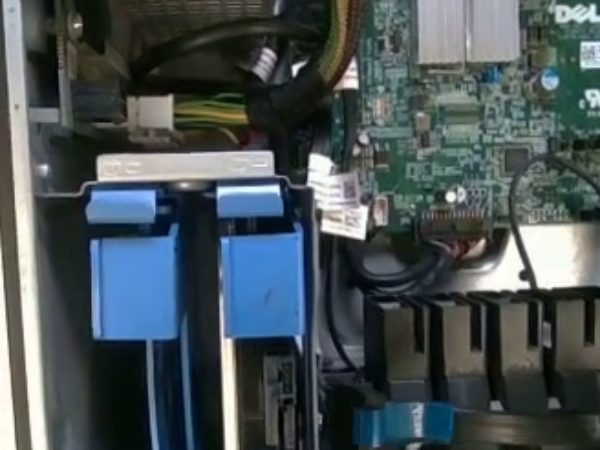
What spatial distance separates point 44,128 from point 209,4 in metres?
0.084

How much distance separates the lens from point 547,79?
323 millimetres

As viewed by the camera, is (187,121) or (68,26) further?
(187,121)

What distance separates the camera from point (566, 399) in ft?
0.845

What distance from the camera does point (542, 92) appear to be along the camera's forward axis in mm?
330

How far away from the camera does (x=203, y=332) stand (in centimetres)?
22.3

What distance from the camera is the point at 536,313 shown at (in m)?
0.260

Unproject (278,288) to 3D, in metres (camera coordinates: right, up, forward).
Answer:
(-0.006, -0.016, 0.184)

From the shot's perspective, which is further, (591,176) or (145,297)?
(591,176)

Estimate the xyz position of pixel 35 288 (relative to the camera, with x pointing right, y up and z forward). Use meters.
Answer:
(-0.062, -0.015, 0.164)

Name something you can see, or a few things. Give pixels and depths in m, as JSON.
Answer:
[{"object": "disk", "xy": [277, 414], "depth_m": 0.193}]

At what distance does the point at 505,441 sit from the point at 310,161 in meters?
0.115

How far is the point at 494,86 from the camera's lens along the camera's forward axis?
328mm

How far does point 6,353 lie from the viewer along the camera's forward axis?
1.094ft

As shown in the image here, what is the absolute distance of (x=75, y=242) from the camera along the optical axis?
7.47 inches

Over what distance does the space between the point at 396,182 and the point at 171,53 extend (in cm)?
13.0

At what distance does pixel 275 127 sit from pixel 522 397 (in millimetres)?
129

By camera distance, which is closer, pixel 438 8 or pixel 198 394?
pixel 198 394
